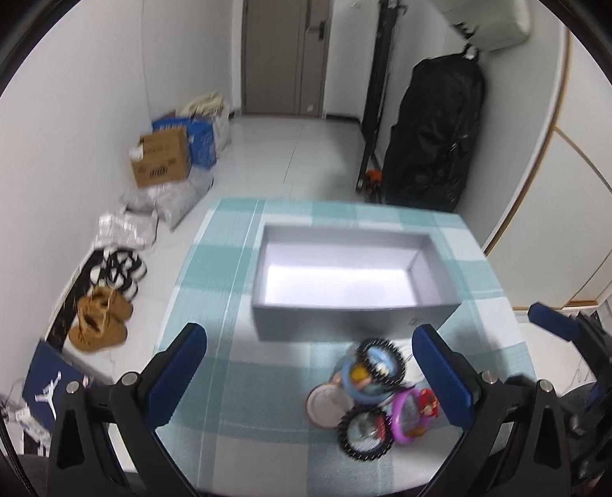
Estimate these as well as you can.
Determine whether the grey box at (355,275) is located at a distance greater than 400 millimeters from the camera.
no
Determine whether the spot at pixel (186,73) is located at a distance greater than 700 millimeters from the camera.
yes
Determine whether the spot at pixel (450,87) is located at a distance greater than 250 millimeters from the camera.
yes
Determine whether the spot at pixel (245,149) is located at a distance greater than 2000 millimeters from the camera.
no
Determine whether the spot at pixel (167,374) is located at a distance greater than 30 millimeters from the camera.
yes
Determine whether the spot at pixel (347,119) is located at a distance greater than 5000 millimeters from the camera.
no
